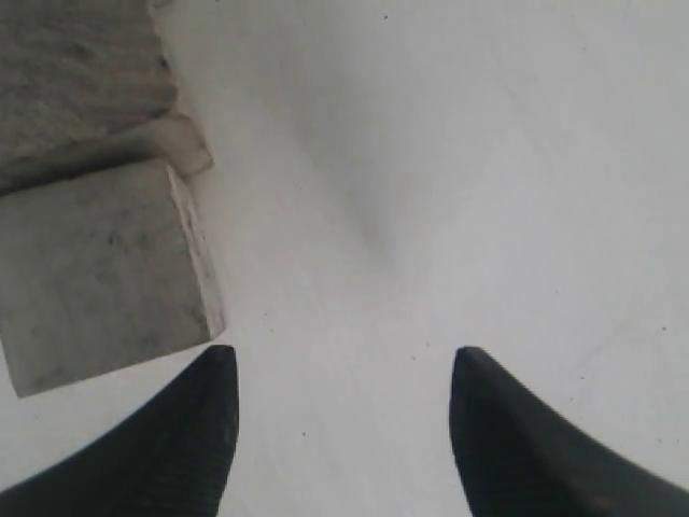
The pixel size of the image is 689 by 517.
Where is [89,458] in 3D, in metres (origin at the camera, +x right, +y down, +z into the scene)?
(-0.035, 0.030, 0.074)

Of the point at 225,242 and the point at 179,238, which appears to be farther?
the point at 225,242

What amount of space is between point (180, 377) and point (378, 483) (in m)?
0.07

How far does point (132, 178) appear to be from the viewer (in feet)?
0.35

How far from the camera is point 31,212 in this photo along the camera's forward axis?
103 mm

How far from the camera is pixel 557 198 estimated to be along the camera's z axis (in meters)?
0.16

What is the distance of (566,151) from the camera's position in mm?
158

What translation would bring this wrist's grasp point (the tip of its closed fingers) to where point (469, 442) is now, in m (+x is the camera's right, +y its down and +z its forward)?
(0.025, 0.008, -0.015)

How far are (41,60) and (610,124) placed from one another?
0.15 meters

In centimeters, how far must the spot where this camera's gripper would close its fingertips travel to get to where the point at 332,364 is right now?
2.5

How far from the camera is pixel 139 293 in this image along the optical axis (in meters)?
0.10

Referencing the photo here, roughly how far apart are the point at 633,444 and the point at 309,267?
0.344 ft

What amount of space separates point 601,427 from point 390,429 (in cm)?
6.0

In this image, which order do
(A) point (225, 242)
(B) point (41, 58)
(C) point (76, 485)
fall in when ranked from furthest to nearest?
(A) point (225, 242) > (B) point (41, 58) > (C) point (76, 485)

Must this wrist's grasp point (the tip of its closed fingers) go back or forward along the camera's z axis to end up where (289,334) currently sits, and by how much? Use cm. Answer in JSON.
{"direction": "forward", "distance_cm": 2.5}

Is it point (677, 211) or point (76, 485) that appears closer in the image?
point (76, 485)

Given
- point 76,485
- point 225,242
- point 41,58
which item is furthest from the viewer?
point 225,242

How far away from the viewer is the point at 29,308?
102 millimetres

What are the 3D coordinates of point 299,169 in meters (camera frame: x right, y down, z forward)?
(-0.012, -0.020, 0.149)

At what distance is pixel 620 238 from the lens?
158 mm

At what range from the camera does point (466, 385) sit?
0.11m

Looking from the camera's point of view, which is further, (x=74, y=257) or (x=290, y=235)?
(x=290, y=235)

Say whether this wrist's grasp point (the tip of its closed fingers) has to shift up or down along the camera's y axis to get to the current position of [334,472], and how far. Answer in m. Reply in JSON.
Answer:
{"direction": "down", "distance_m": 0.030}

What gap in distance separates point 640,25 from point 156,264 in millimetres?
159

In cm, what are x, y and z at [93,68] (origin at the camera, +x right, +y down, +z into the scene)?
(-4.6, -3.2, 9.9)

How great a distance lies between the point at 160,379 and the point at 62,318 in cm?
4.4

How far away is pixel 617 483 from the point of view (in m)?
0.07
